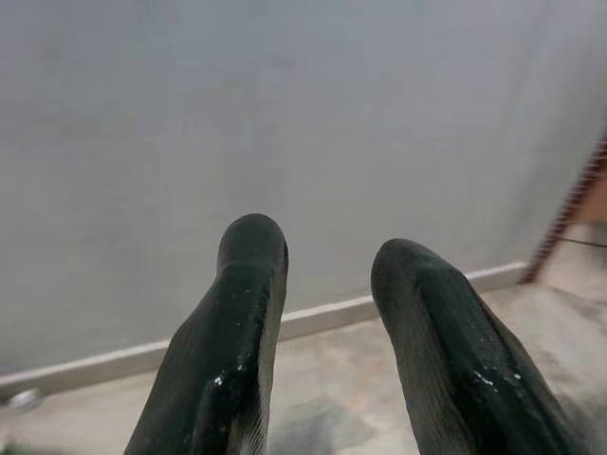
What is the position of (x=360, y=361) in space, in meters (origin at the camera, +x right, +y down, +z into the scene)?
(0.136, 0.322, 0.938)

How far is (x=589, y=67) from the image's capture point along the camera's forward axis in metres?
0.81

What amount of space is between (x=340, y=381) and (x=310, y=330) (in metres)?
0.14

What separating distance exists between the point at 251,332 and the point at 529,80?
3.039 feet

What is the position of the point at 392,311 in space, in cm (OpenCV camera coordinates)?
(2.0, 1.9, 9.0)

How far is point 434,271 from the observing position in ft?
0.25

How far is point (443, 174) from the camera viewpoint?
83.4cm

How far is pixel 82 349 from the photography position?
80.8cm

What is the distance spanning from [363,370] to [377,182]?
453 mm

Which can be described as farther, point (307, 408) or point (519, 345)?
point (307, 408)

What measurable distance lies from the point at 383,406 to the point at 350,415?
8.0cm

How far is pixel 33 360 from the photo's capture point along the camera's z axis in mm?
790

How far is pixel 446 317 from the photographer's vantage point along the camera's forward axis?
0.06 m

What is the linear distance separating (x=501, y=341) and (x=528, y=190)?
1.03 meters

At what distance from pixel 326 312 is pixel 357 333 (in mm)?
113

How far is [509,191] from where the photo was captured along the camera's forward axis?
92.5 cm

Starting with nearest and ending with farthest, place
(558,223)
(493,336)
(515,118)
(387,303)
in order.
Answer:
(493,336), (387,303), (515,118), (558,223)

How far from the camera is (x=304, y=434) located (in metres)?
0.81

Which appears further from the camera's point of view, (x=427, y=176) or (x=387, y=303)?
(x=427, y=176)

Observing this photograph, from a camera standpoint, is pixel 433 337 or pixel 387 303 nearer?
pixel 433 337

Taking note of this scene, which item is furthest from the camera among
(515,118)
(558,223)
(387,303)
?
(558,223)

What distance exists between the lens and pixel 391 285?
9.0 centimetres

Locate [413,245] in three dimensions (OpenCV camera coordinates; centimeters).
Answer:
(2.6, 0.4, 9.3)
